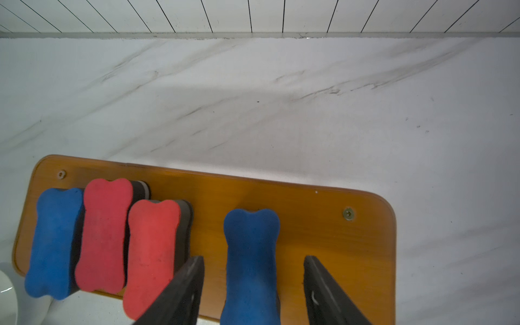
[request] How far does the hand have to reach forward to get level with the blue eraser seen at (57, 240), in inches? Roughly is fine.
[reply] 1 in
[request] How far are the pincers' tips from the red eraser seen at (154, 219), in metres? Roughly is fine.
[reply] 0.07 m
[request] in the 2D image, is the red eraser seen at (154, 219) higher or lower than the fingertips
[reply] higher
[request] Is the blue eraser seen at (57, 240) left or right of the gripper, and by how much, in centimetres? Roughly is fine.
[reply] 14 cm to the left
